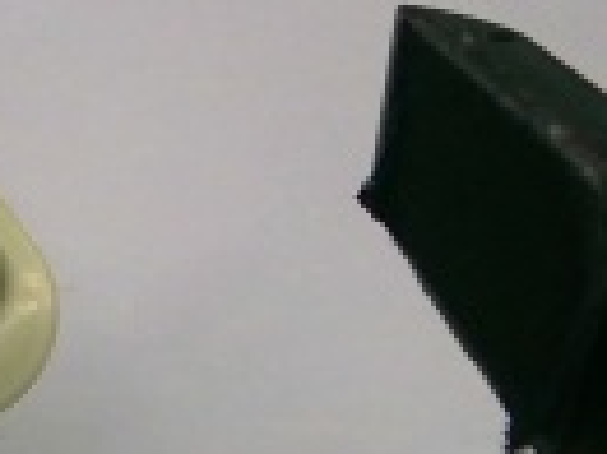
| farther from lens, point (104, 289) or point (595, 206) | point (104, 289) |
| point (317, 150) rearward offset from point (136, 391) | 6.3 centimetres |
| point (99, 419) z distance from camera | 22.2 centimetres |
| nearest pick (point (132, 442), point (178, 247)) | point (132, 442) |
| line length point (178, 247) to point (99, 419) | 5.3 centimetres |
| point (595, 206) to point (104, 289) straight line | 17.5 centimetres |
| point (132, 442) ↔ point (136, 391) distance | 1.3 centimetres |
